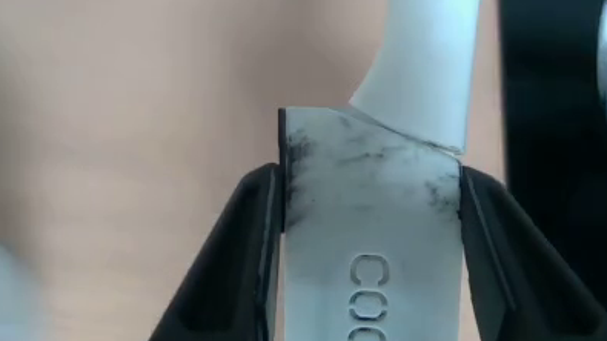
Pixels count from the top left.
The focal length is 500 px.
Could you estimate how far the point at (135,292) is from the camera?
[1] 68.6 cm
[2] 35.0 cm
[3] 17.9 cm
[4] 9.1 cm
2
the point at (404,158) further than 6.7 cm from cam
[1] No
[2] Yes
2
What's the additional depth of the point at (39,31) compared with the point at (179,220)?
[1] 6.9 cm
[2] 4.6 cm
1
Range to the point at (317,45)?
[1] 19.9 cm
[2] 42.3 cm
2
